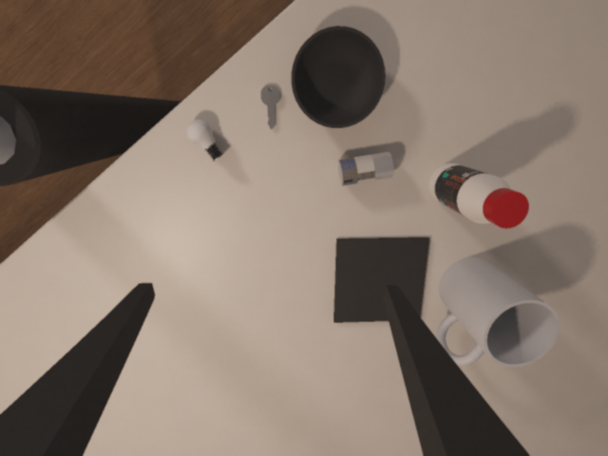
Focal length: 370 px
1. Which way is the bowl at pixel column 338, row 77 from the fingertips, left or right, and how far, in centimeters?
4.7 cm right
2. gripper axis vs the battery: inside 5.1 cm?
no
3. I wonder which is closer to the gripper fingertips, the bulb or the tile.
the bulb
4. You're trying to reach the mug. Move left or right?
right
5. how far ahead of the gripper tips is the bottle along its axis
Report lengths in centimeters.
16.7 cm
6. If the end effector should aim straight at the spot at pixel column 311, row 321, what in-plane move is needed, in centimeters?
2.2 cm right / 22.4 cm down
